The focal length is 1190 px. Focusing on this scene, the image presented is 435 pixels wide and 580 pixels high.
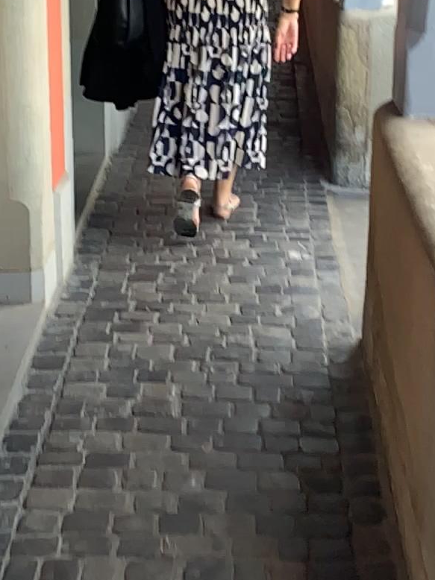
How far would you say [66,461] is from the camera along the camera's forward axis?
9.50 feet

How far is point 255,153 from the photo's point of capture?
14.3 feet

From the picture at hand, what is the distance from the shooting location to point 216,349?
349 cm

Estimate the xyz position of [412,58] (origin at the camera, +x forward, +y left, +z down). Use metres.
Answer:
(3.09, -0.52, -0.61)

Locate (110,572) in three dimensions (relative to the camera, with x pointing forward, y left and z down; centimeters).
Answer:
(249, 22, 57)

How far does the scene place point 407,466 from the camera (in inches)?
94.4

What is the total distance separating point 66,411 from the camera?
3132mm

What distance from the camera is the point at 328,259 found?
4155mm

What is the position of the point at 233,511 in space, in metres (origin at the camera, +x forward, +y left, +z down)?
(2.71, -0.04, 0.49)

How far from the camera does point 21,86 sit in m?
3.43

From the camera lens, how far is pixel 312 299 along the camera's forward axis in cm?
384

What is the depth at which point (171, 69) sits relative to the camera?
4237 millimetres
